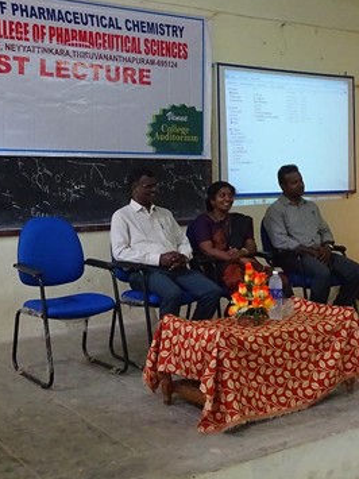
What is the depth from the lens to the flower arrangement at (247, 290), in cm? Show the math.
Edges: (250, 259), (250, 320)
Real size across the line of sight ≈ 28.2 cm
Apparent size = 320 − 259 = 61 px
Focal length ≈ 680 px
Depth = focal length × real size ÷ apparent size = 680 × 28.2 ÷ 61 = 314.4 cm
